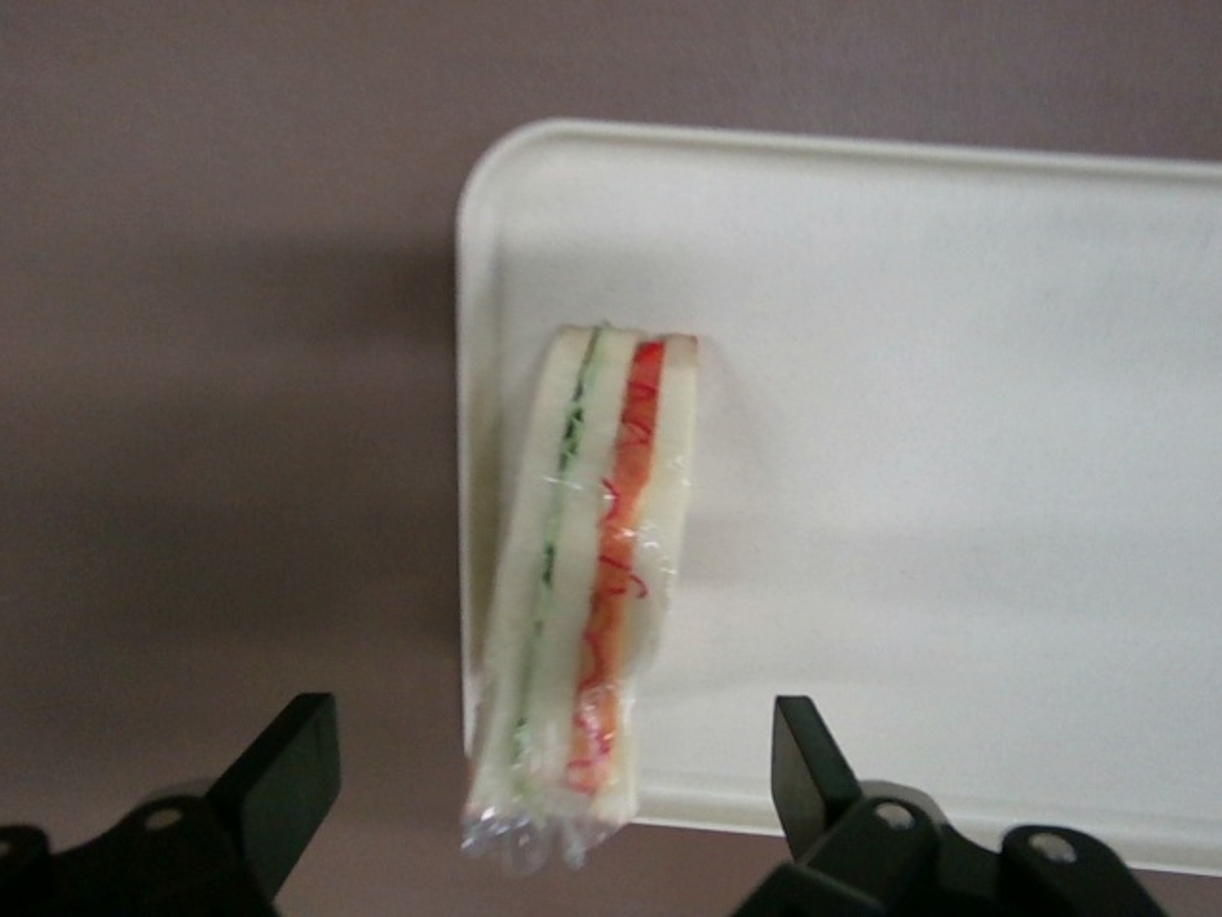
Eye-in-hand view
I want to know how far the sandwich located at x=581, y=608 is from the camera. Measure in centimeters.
Close to 20.0 cm.
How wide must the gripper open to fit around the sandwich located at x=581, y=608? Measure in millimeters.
I'd put it at 47 mm.
